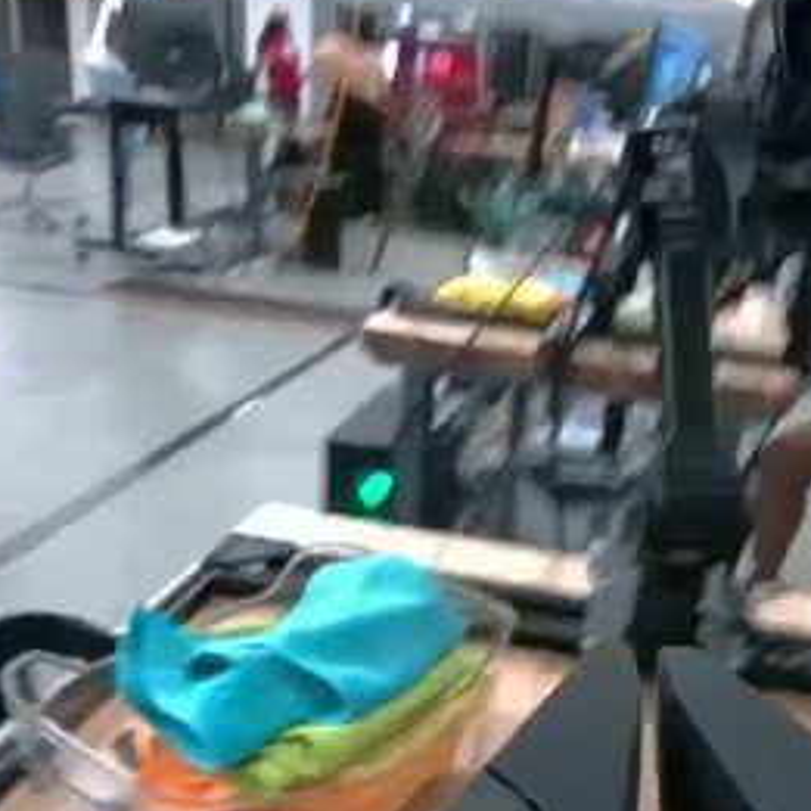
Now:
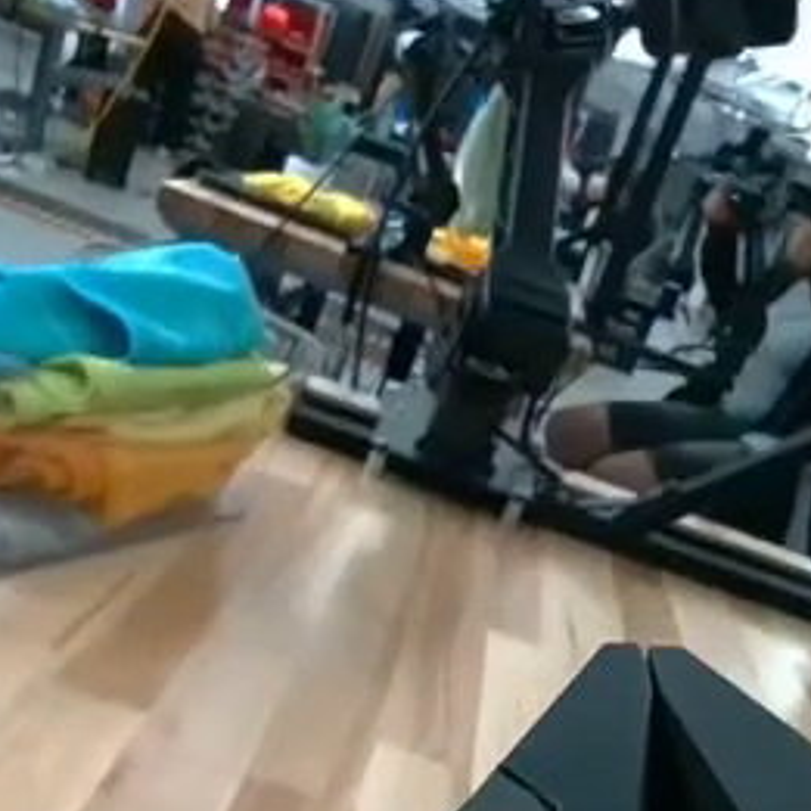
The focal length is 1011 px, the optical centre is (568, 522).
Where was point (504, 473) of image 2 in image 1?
[714, 644]
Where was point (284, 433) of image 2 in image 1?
[502, 640]
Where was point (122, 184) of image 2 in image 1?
[337, 263]
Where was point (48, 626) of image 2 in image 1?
out of view
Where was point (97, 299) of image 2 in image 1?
[309, 665]
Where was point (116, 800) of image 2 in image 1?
out of view
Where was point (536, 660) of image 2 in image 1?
out of view
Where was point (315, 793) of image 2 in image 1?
out of view
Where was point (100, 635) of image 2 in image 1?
out of view
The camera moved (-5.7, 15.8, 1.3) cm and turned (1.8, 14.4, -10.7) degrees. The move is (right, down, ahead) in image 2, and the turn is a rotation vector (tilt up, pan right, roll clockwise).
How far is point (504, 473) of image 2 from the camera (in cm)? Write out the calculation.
Same point in image 1: (714, 644)
Lens distortion: small
With the camera's turn undone = (714, 644) rotated by (-1.8, -14.4, 10.7) degrees = (432, 677)
Parallax in y = 677 − 473 = 204 px
Pixels from centre = 677 − 522 = 155 px
Depth = (focal length × move down − pixels from centre × move ahead) ÷ parallax = (1011 × 15.8 − 155 × 1.3) ÷ 204 = (15973.8 − 201.5) ÷ 204 = 15772.3 ÷ 204 = 77.3 cm
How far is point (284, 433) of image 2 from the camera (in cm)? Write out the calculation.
Same point in image 1: (502, 640)
Lens distortion: small
With the camera's turn undone = (502, 640) rotated by (-1.8, -14.4, 10.7) degrees = (212, 640)
Parallax in y = 640 − 433 = 207 px
Pixels from centre = 640 − 522 = 118 px
Depth = (focal length × move down − pixels from centre × move ahead) ÷ parallax = (1011 × 15.8 − 118 × 1.3) ÷ 207 = (15973.8 − 153.4) ÷ 207 = 15820.4 ÷ 207 = 76.4 cm
